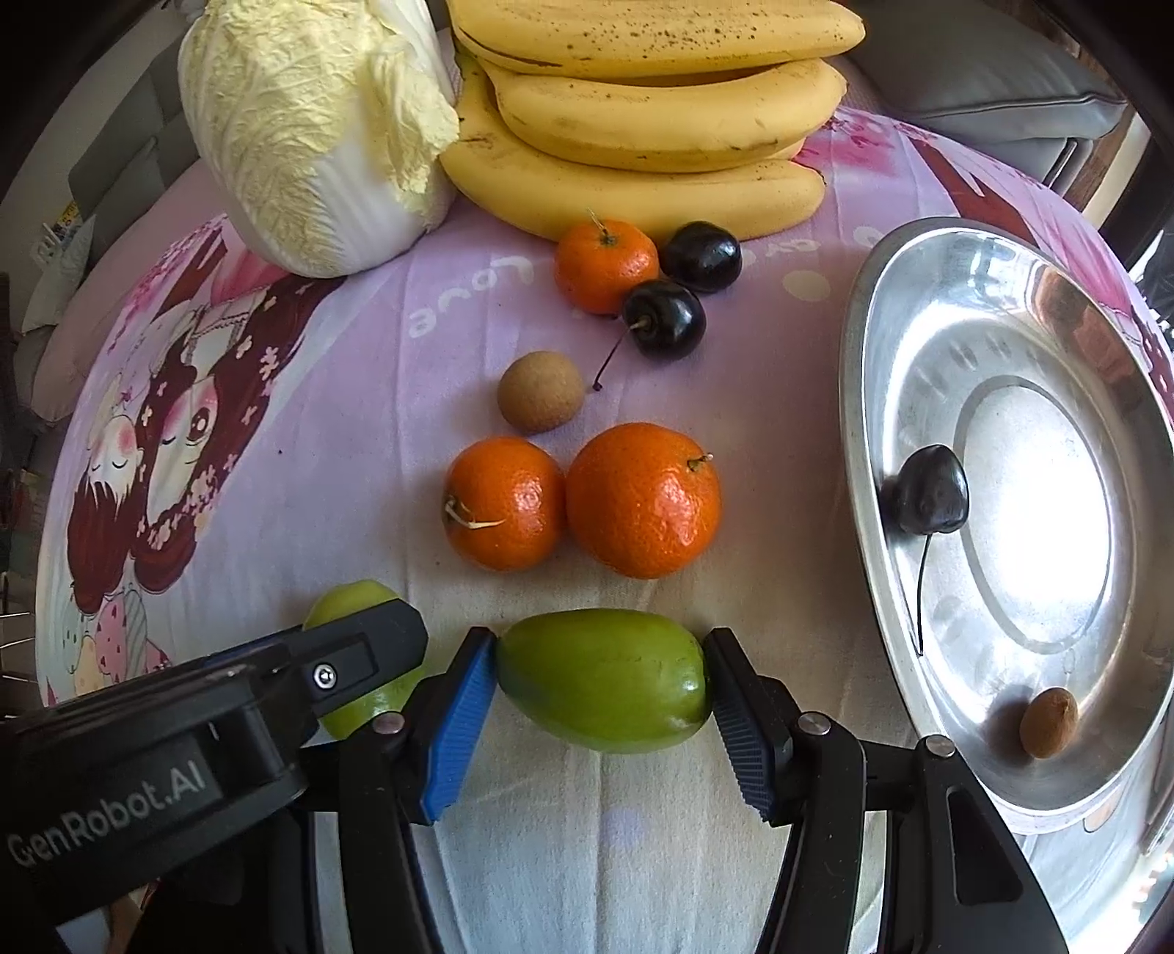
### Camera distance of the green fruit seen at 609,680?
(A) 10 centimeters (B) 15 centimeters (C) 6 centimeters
A

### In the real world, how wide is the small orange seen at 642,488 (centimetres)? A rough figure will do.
4 centimeters

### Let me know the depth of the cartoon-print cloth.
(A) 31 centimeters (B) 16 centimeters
B

